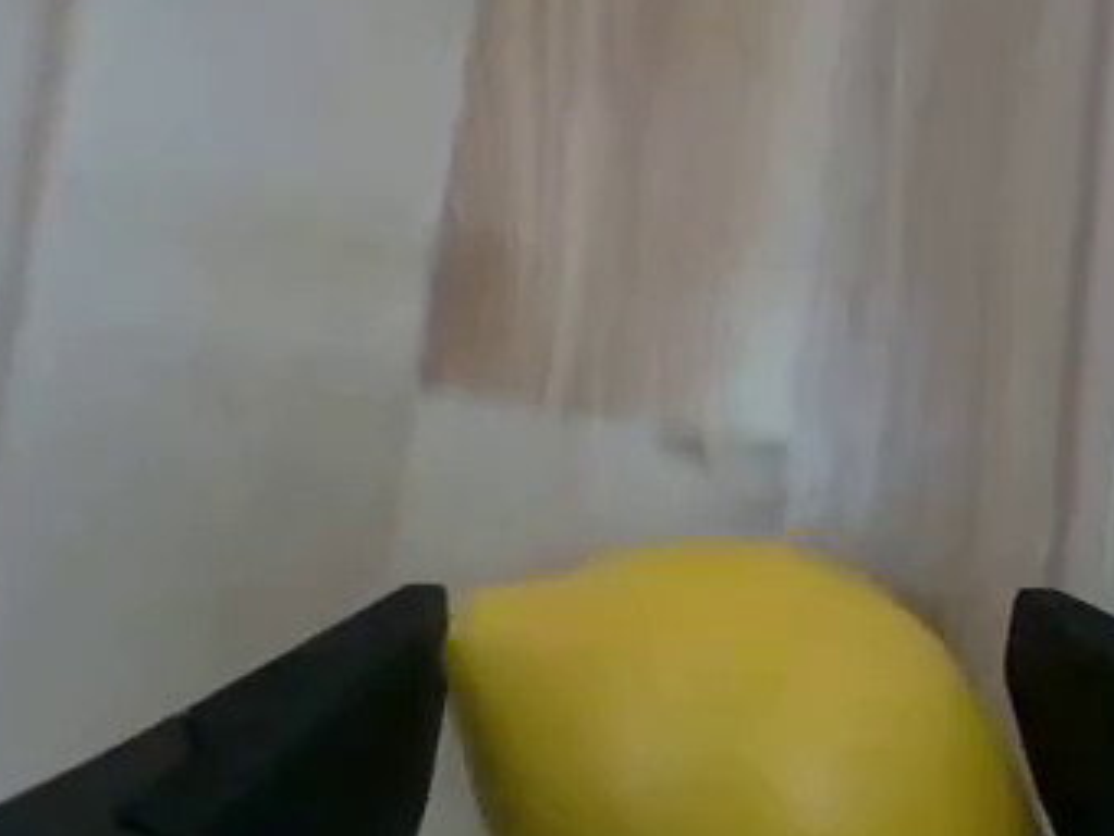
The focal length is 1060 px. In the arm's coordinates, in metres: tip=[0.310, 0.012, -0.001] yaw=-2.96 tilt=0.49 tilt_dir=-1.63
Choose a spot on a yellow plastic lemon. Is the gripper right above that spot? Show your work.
Yellow plastic lemon: at (736, 778)
Where the gripper would land: (734, 628)
Gap right in the picture ≈ -0.004 m
Gap up in the picture ≈ -0.011 m
Picture right, in the arm's axes = (cos(yaw), sin(yaw)) = (cos(-2.96), sin(-2.96)) = (-0.984, -0.181)
Picture up, in the arm's axes = (-sin(yaw), cos(yaw)) = (0.181, -0.984)
Move = gap right × picture right + gap up × picture up = -0.004 × (-0.984, -0.181) + (-0.011) × (0.181, -0.984) = (0.002, 0.012) m
New position = tip + move = (0.310, 0.012) + (0.002, 0.012) = (0.312, 0.024) m
Distance to move = √(0.002² + 0.012²) = 0.012 m
Lined up (within 0.02 m)? 0.012 < 0.02, so yes
